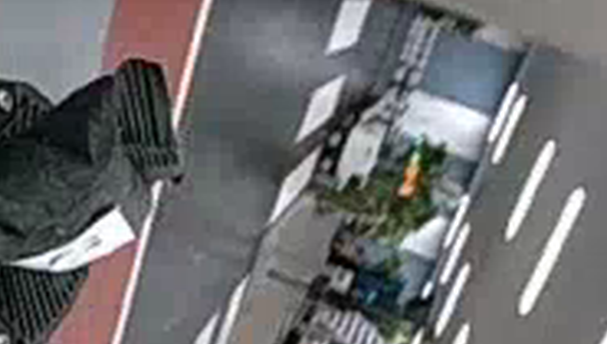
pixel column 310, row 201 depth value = 7.15 m
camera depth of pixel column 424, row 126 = 7.67 m
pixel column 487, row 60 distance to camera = 7.43 m
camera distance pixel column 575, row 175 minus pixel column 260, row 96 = 1.34 m
